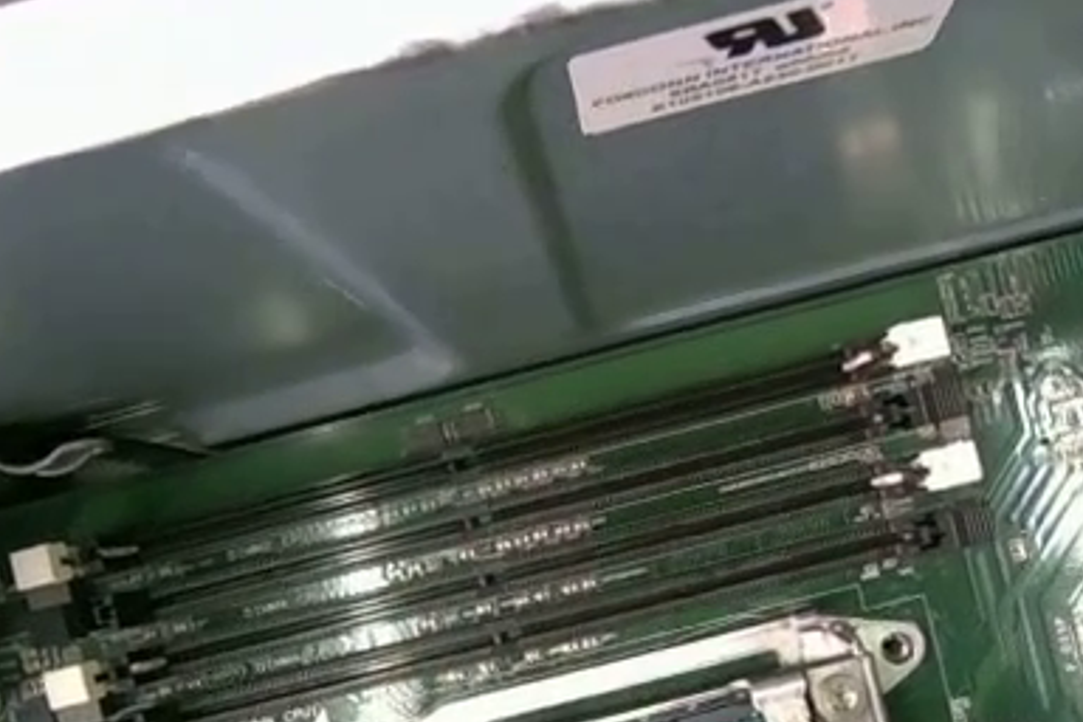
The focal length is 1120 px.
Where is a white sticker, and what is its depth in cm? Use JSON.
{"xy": [872, 21], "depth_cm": 8.5}
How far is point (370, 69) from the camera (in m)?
0.074
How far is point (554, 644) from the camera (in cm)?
19.6
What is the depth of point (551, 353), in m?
0.191
